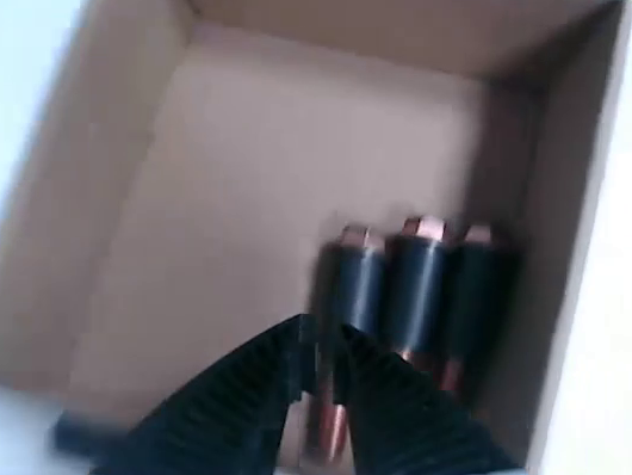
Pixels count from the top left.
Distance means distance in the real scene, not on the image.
Operator: what is distance between point (286, 25) and point (189, 205)
Robot: 0.079 m.
Operator: Tell me how far it is between point (30, 28) and point (588, 358).
Robot: 0.253 m.
Operator: How far apart, point to point, are point (128, 152) and point (231, 254)?
Robot: 0.054 m.
Operator: Point (588, 358) is how far from the camera?
Robot: 0.178 m.
